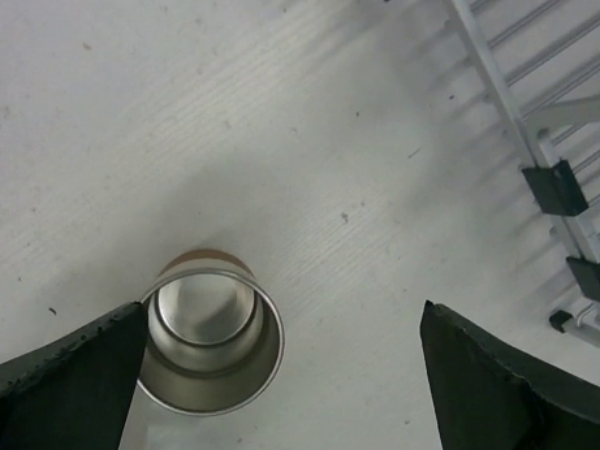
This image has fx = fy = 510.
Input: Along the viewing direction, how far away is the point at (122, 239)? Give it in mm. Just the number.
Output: 316
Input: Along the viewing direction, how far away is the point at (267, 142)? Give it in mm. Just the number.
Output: 324
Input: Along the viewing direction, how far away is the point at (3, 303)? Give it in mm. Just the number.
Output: 308
